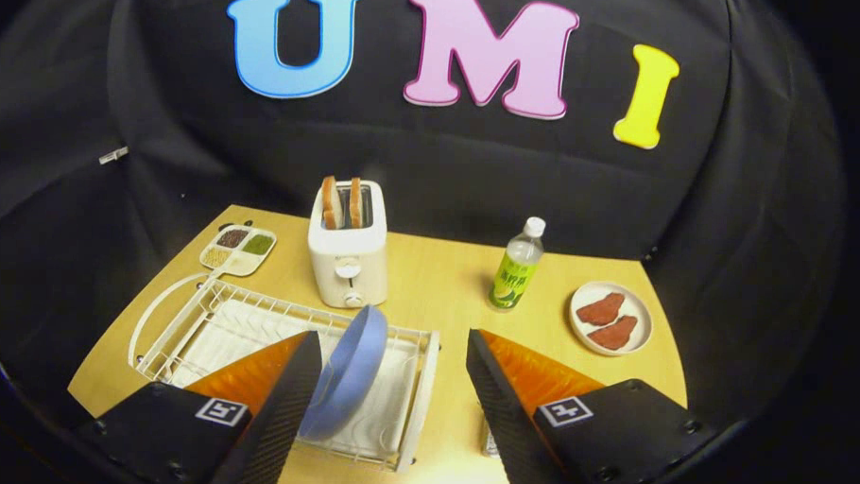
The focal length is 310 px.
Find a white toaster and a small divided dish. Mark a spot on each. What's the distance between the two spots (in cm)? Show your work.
White toaster: at (349, 253), depth: about 45.2 cm
Small divided dish: at (238, 249), depth: about 64.0 cm
Difference across the image: about 29.9 cm
Depth difference = 64.0 - 45.2 = 18.8 cm
Total distance = sqrt(difference across the image^2 + depth difference^2) = sqrt(29.9^2 + 18.8^2) = 35.3 cm
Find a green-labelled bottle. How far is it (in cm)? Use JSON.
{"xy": [517, 267], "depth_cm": 47.5}
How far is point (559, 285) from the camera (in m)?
0.607
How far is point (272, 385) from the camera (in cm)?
8.8
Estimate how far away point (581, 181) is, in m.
0.695
